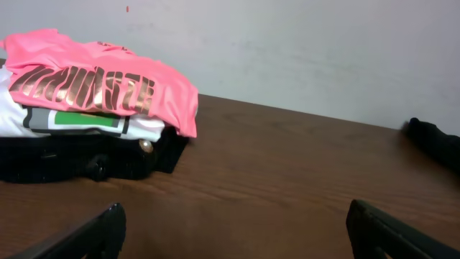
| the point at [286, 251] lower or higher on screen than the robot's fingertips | Lower. |
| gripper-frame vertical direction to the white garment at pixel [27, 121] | Down. |
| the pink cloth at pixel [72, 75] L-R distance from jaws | Left: 20 centimeters. |
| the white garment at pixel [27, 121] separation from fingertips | 29 centimeters. |
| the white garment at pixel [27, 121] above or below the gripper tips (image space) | Above. |
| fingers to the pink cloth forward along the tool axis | 22 centimeters. |
